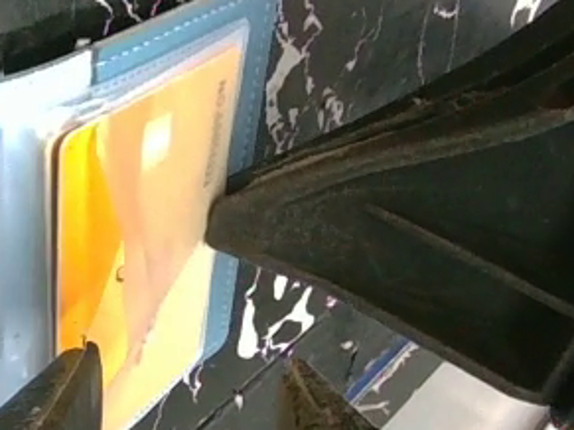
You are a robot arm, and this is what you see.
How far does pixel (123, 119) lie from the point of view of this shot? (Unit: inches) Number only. 6.0
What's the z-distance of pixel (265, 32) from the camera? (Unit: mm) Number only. 188
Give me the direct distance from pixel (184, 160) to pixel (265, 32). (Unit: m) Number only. 0.035
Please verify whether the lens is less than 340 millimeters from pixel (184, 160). yes
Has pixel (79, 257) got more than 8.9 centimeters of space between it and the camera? yes
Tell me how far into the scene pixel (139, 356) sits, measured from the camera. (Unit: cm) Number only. 19.1
